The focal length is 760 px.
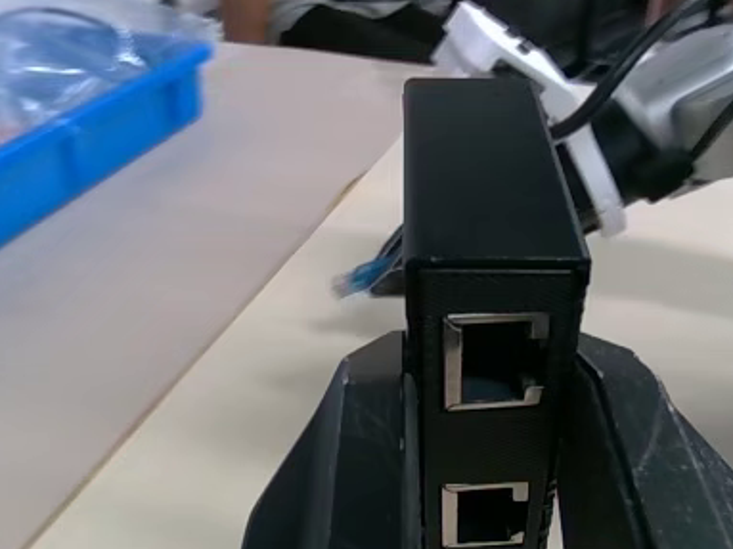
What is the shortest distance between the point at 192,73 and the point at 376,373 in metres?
0.58

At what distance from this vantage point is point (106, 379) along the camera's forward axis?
1.223 ft

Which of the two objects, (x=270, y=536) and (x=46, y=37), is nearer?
(x=270, y=536)

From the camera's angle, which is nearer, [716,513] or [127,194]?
[716,513]

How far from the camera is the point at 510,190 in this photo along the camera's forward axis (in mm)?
87

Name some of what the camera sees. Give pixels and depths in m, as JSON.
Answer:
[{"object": "box", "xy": [490, 278], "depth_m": 0.076}]

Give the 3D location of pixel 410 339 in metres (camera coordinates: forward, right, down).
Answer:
(0.081, 0.005, 0.007)

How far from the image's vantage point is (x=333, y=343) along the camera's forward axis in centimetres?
38.9

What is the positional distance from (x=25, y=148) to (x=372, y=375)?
436 mm

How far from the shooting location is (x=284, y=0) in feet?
4.30

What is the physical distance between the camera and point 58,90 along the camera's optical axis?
0.55 metres

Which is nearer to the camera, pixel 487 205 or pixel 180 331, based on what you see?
pixel 487 205

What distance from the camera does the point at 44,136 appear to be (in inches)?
18.68

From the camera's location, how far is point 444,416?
84 mm

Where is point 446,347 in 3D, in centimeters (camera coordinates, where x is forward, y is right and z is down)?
(8.0, 0.9, 0.8)

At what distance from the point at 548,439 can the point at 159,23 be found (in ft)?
2.04

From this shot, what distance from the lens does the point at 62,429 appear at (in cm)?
34.5
